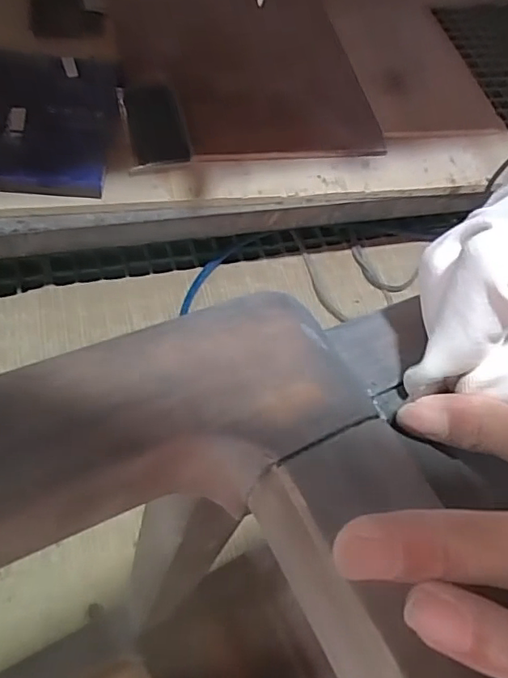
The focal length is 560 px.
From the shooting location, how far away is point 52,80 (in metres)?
0.861

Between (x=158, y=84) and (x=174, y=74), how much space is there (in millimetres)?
41

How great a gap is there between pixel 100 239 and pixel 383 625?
0.753 m

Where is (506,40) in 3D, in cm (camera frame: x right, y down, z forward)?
(72.0, -85.1, 153.9)

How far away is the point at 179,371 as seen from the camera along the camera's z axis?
0.544 feet

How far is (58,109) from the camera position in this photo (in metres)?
0.849

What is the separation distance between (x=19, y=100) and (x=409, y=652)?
0.909m

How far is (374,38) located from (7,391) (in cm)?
110.9

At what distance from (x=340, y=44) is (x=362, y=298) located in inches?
18.63

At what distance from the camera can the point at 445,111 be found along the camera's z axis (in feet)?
3.390

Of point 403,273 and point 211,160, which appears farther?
point 403,273

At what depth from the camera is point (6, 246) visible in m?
0.778

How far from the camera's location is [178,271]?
967mm

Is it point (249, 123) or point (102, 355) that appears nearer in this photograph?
point (102, 355)

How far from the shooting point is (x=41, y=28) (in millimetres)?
1022

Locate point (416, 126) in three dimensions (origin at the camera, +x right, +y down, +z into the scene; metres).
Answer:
(0.303, -0.396, 1.019)

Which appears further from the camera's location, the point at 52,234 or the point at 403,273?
the point at 403,273

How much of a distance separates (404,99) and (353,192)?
0.287m

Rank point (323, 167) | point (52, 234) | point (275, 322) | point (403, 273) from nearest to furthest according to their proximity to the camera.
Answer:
point (275, 322), point (52, 234), point (323, 167), point (403, 273)

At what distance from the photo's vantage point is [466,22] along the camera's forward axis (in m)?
1.574

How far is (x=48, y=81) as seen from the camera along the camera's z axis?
0.856 m

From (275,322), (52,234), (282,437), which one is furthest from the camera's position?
(52,234)

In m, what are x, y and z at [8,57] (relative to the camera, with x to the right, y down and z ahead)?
(-0.390, -0.448, 0.867)
